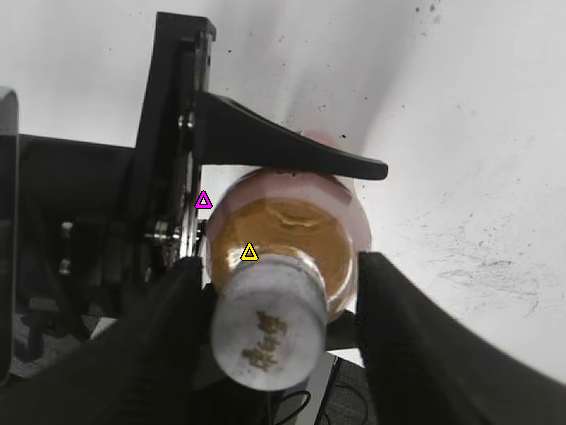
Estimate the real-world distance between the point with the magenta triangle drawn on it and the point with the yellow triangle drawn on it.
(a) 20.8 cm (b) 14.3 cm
a
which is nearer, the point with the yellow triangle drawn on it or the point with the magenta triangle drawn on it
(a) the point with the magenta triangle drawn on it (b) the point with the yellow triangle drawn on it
b
